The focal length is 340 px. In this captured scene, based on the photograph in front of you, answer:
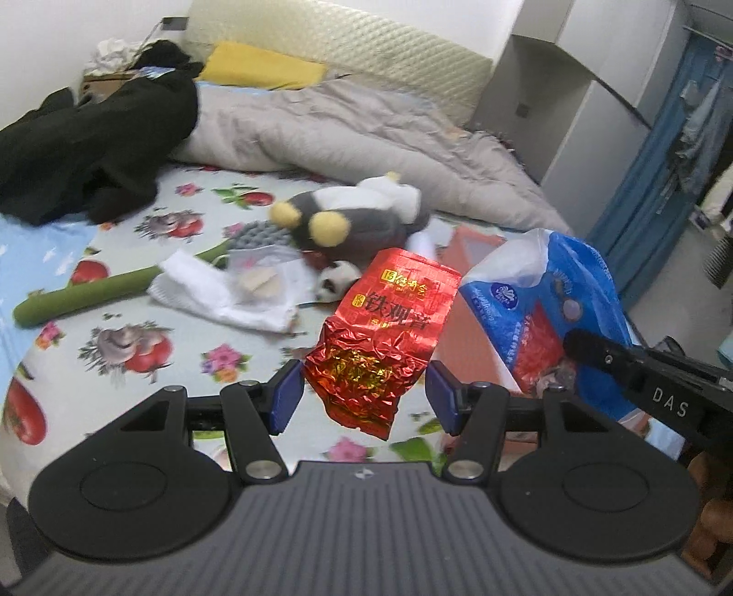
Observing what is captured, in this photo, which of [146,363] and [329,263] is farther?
[329,263]

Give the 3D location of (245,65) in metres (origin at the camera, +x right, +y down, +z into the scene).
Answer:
(-0.602, -1.115, 1.384)

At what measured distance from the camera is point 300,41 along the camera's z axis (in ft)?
4.969

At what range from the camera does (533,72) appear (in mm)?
1747

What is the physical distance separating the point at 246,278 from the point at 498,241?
41.7cm

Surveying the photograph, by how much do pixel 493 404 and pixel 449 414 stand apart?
0.056ft

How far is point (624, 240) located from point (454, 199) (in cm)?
196.7

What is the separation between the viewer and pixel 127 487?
0.045 m

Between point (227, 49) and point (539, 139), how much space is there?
1947 millimetres

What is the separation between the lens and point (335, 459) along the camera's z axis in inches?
12.60

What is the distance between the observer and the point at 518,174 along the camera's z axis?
3.899 feet

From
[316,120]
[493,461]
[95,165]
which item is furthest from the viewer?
[316,120]

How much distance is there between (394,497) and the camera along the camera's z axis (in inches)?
2.06

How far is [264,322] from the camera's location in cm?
40.7

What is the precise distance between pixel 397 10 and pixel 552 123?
1172 millimetres

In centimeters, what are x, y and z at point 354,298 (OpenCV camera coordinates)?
(-0.5, 0.6, 17.1)

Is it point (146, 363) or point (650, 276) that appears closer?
point (146, 363)

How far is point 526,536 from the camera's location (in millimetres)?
40

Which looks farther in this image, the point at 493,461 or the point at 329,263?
the point at 329,263

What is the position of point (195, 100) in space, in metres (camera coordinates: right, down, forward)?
(-0.353, -0.388, 0.572)

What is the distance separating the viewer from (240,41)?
4.721ft

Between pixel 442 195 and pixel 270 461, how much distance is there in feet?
2.703

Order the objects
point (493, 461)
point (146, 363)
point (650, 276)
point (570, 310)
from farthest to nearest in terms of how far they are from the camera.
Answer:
point (650, 276) → point (146, 363) → point (570, 310) → point (493, 461)
